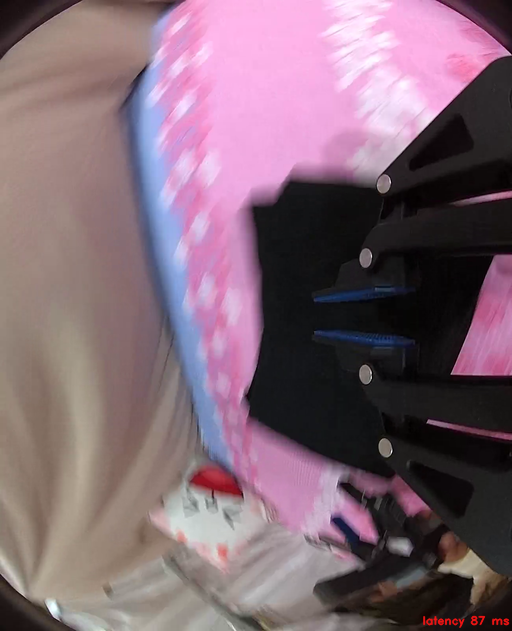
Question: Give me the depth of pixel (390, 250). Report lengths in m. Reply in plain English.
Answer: Close to 0.065 m.

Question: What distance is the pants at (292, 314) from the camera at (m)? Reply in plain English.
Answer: 0.248 m from the camera.

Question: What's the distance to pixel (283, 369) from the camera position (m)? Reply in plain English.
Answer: Roughly 0.284 m from the viewpoint.

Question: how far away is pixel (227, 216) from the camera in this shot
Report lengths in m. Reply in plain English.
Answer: About 0.260 m from the camera.

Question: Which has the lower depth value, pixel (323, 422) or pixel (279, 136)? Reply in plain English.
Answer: Pixel (279, 136) is nearer the lens.

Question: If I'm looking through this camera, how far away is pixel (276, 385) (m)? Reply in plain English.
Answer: Pixel (276, 385) sits about 0.303 m away.

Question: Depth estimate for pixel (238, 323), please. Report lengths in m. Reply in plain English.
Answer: Pixel (238, 323) sits about 0.331 m away.

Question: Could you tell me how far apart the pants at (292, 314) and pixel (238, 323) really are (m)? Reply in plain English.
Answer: Estimated: 0.104 m.

